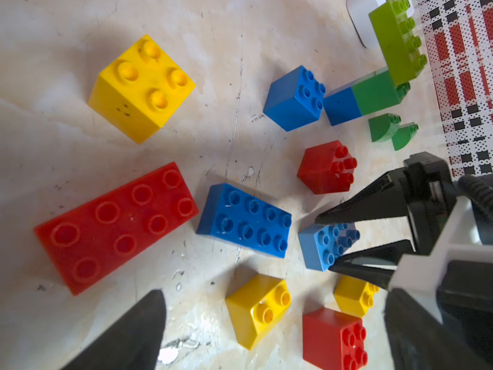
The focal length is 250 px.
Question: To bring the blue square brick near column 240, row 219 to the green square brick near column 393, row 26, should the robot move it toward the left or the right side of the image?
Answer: Right

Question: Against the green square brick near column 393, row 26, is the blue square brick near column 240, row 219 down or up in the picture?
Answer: Down

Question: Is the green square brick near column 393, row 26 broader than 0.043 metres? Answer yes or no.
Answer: No

